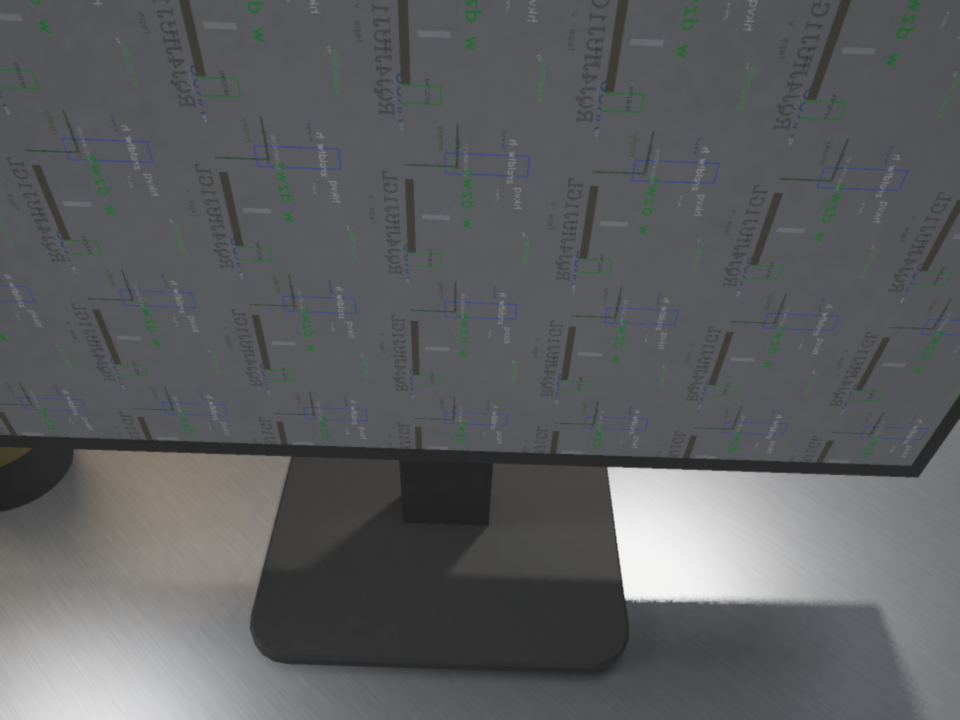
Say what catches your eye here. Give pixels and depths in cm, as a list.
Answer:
- monitor (478,278): 33.2 cm

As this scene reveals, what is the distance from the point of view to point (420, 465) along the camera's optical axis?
1.440 feet

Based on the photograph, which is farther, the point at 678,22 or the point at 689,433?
the point at 689,433

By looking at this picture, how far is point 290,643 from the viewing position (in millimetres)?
419

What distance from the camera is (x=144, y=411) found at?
0.396 metres

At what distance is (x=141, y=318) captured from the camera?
35.1 cm

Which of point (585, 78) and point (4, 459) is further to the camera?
point (4, 459)

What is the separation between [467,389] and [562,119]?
0.492 ft

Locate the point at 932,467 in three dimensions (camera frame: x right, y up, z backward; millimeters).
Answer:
(328, -78, -540)

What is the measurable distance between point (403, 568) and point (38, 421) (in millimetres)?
220

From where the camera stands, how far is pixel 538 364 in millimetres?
367

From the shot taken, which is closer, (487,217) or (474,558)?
(487,217)

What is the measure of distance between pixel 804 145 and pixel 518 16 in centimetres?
12.0

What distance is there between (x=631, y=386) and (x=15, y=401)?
12.63 inches

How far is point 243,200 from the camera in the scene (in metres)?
0.306

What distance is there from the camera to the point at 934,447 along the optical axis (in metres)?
0.406

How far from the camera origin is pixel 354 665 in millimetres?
418

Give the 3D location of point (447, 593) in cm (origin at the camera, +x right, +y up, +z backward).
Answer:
(-1.9, -13.9, -44.4)
